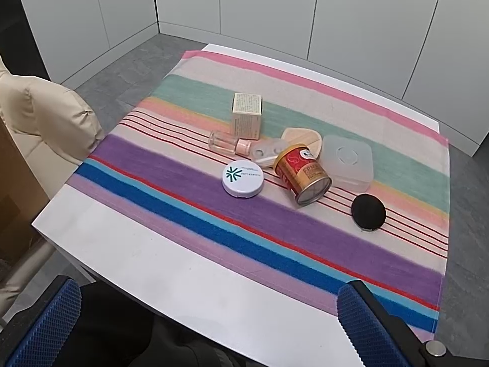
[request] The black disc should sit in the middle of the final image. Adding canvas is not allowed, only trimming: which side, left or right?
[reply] left
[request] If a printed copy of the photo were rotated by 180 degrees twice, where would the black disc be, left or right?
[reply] right
